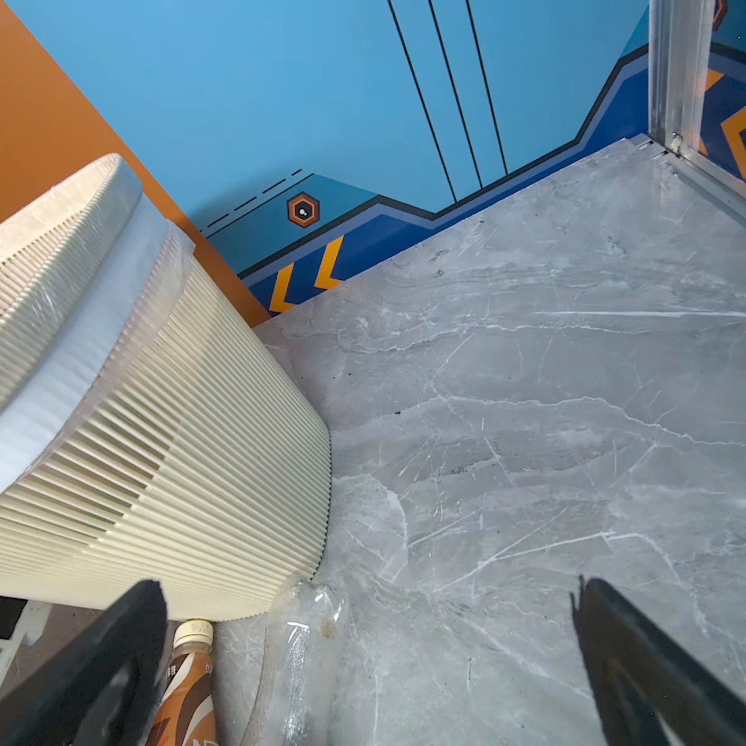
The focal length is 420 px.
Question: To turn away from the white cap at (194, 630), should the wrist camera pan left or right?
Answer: right

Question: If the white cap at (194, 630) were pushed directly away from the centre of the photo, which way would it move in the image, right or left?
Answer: left

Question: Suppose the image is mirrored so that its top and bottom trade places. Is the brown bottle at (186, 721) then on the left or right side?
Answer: left

